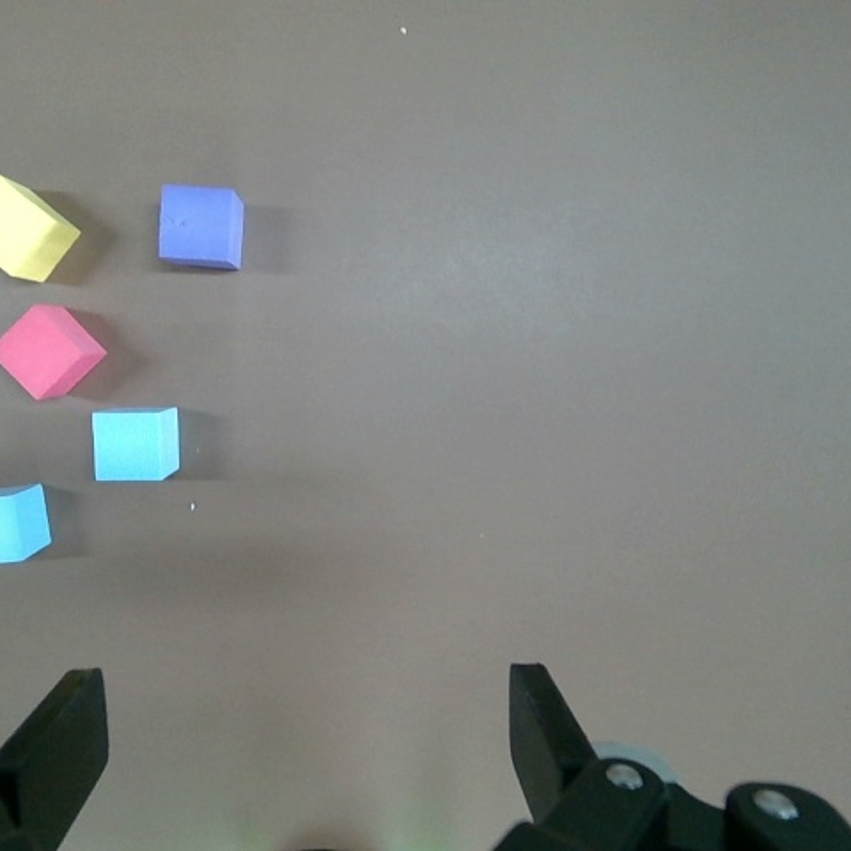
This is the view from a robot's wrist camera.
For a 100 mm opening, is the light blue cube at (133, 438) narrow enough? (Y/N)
Y
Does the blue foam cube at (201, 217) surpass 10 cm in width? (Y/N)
N
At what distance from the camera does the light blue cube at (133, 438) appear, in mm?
~592 mm
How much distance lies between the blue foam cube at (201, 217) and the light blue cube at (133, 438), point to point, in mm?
~197 mm
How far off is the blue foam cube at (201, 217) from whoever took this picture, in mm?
~573 mm
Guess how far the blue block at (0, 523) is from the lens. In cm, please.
~59 cm
